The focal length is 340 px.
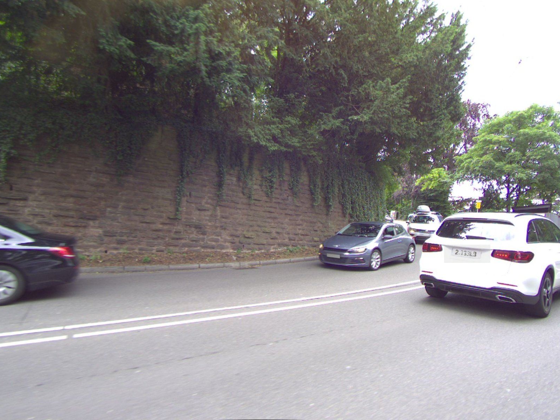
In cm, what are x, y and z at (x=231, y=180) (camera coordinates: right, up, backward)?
(-160, 94, -1127)

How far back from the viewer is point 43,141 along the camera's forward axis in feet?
27.9

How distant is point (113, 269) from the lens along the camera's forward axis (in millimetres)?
8463

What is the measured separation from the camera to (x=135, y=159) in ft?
31.6

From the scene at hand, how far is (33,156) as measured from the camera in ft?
27.4

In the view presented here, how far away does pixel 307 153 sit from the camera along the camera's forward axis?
13.9 metres

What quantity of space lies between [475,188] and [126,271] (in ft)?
188

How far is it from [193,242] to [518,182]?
39223 mm

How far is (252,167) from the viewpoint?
11785mm

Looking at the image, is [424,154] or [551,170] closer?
[424,154]

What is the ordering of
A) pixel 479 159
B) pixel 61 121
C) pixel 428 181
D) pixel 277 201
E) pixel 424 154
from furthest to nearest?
1. pixel 428 181
2. pixel 479 159
3. pixel 424 154
4. pixel 277 201
5. pixel 61 121

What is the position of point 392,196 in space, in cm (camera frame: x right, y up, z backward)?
(1771, 198, -5524)

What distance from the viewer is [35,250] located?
17.6ft

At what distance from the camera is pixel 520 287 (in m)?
5.20

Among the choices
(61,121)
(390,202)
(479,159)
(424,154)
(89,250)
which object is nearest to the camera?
(89,250)

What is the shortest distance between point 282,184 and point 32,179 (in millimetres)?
7655

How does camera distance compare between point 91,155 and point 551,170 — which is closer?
point 91,155

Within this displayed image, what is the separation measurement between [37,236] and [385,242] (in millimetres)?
9079

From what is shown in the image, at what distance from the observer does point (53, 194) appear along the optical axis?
859 cm

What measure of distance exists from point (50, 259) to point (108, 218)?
12.4 feet

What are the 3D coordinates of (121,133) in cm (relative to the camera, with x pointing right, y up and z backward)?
(-439, 203, -935)

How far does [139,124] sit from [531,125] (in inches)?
1540
